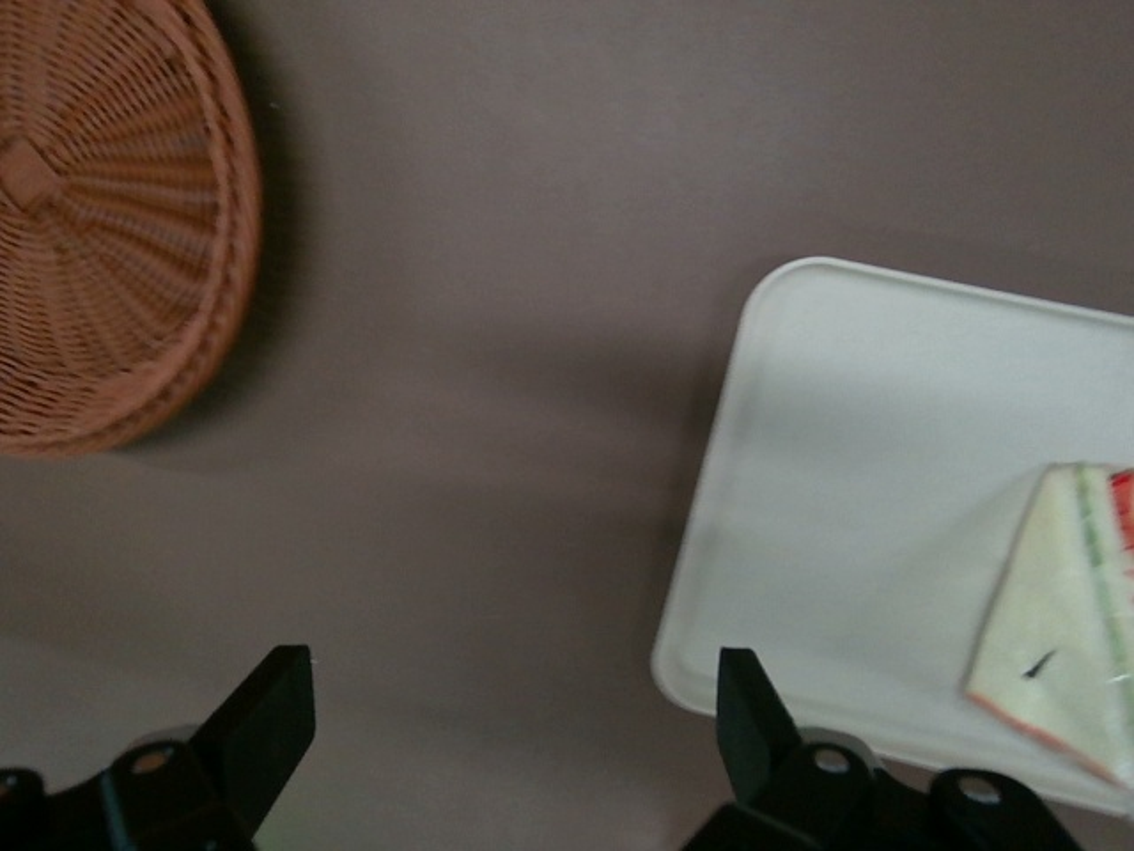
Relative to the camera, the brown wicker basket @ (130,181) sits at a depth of 35.6 cm.
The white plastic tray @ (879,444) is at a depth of 35.5 cm.
